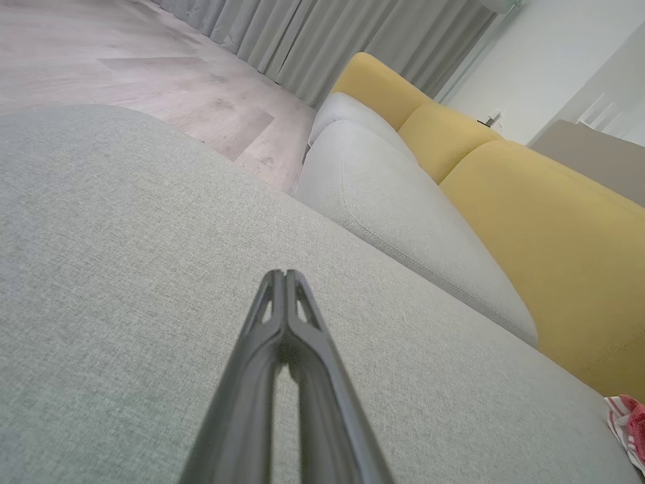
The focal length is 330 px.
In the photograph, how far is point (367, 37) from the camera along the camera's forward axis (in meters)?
3.25

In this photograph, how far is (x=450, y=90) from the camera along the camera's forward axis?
3.22 meters

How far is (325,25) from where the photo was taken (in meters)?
3.18

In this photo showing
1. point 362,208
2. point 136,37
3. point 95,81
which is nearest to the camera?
point 362,208

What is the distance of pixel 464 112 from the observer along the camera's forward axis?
2679 mm

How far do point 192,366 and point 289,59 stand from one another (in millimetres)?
3686

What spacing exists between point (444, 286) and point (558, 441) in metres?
0.36

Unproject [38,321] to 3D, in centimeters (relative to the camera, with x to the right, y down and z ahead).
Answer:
(-13.0, 3.6, 13.3)

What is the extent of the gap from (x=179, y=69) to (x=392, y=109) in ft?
5.25

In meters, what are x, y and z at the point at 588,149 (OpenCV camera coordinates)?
(1.082, -0.377, 1.446)

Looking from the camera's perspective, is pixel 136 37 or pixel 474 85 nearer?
pixel 136 37

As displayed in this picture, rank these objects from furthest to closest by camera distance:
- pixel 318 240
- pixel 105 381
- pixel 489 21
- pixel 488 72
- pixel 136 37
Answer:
pixel 489 21 > pixel 488 72 > pixel 136 37 > pixel 318 240 > pixel 105 381

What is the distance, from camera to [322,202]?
0.73 metres

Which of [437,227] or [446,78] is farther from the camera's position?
[446,78]

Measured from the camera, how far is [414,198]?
0.86 meters

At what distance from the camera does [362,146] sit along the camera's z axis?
43.04 inches

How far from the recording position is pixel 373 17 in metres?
3.16

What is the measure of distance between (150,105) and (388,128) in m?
1.51

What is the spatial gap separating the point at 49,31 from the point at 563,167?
6.646 feet

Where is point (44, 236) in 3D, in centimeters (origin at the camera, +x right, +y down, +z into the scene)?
(-15.6, -0.3, 16.5)

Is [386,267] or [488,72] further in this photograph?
[488,72]

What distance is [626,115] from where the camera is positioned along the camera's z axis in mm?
1662

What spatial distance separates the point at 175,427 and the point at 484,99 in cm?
288.3
